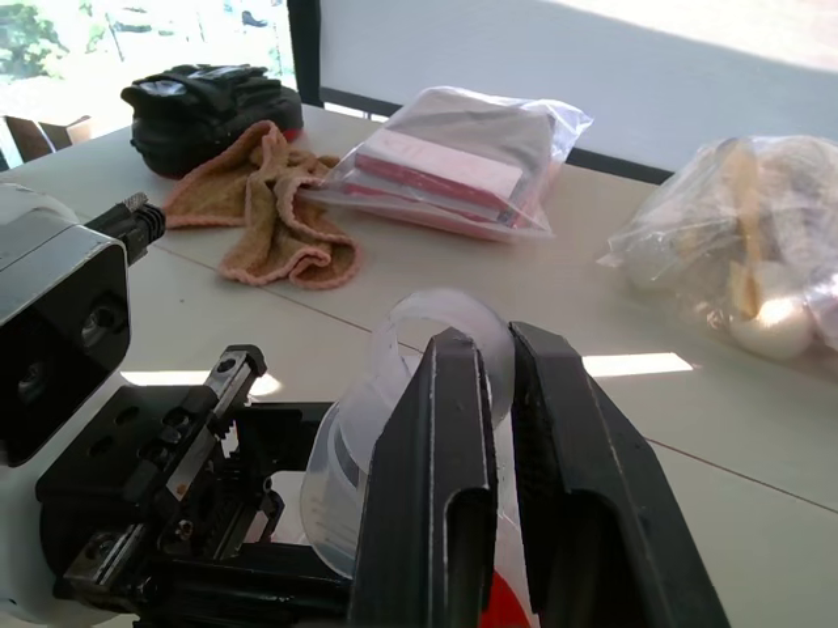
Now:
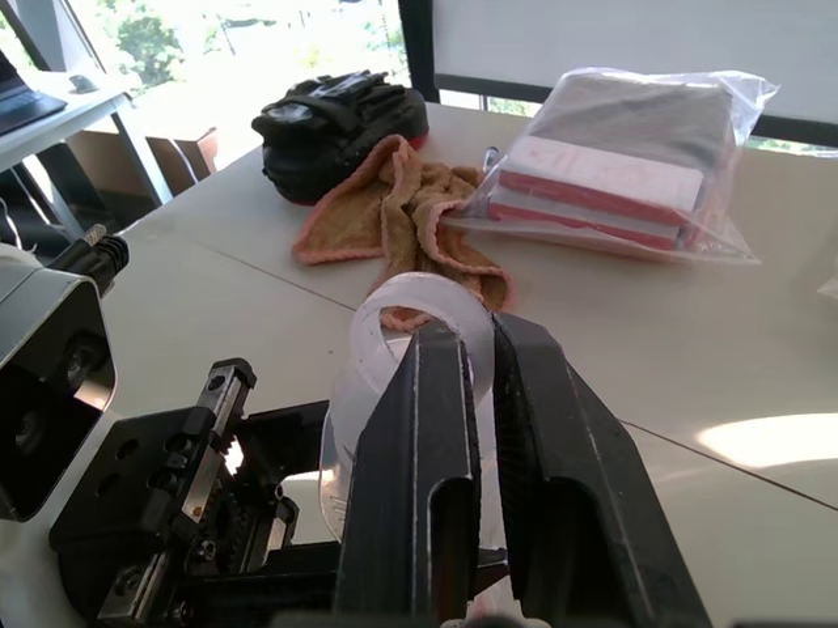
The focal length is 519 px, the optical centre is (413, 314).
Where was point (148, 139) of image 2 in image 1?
[8, 118]
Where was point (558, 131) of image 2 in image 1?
[410, 128]
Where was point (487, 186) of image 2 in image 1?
[344, 167]
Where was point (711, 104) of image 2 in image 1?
[537, 122]
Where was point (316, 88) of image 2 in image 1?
[193, 72]
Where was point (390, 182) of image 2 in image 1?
[259, 163]
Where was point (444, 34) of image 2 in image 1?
[331, 56]
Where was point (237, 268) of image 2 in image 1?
hidden
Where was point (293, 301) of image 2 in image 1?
[151, 258]
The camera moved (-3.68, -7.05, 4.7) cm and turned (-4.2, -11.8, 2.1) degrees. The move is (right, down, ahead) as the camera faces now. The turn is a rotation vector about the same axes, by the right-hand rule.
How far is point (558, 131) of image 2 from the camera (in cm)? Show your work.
Match in image 1: (410, 128)
Lens distortion: small
With the camera's turn undone = (410, 128) rotated by (4.2, 11.8, -2.1) degrees = (512, 78)
Parallax in y = 78 - 131 = -53 px
Pixels from centre = 78 - 314 = -236 px
Depth = (focal length × move down - pixels from centre × move ahead) / parallax = (519 × (-7.05) - (-236) × 4.7) / (-53) = (-3658.95 - (-1109.2)) / (-53) = -2549.75 / (-53) = 48.1 cm
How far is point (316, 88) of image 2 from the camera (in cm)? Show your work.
Match in image 1: (193, 72)
Lens distortion: small
With the camera's turn undone = (193, 72) rotated by (4.2, 11.8, -2.1) degrees = (296, 48)
Parallax in y = 48 - 88 = -40 px
Pixels from centre = 48 - 314 = -266 px
Depth = (focal length × move down - pixels from centre × move ahead) / parallax = (519 × (-7.05) - (-266) × 4.7) / (-40) = (-3658.95 - (-1250.2)) / (-40) = -2408.75 / (-40) = 60.2 cm
